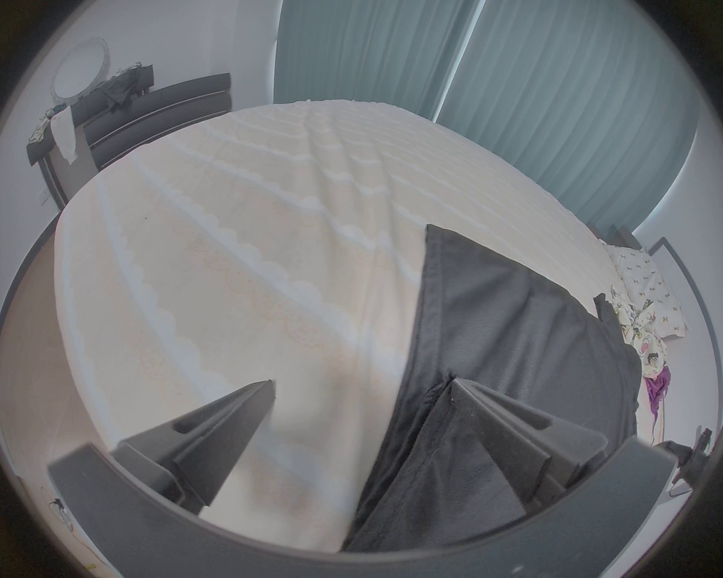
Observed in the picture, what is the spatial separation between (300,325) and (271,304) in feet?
0.078

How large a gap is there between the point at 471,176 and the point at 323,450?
1.687ft

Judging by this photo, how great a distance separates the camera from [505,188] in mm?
412

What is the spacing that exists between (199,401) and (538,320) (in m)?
0.280

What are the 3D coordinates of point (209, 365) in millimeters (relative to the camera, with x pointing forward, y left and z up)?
(88, 85, -43)

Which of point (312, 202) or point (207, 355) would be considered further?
point (312, 202)

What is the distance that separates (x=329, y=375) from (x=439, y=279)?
111 millimetres

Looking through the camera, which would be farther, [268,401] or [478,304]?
[478,304]

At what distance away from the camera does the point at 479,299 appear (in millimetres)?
152

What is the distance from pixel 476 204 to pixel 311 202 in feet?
0.861

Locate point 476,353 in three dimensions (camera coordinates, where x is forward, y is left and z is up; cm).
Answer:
(12.3, -8.2, -4.6)

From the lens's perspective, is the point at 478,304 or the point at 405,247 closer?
the point at 478,304

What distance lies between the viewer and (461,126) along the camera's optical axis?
1.011 m

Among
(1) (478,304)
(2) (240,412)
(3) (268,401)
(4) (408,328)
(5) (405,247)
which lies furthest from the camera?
(5) (405,247)

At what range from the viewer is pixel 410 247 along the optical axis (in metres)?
0.174

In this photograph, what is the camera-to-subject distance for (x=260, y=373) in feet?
0.310

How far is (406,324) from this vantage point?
0.129 metres

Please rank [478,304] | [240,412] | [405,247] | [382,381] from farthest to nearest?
[405,247], [478,304], [382,381], [240,412]

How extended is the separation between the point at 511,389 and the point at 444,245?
13.6 cm

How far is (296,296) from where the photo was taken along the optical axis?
0.124 meters

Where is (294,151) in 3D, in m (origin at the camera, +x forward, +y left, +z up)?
(0.241, 0.096, 0.199)

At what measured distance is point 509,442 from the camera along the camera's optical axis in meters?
0.045

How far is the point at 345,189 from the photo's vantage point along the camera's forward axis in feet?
0.662
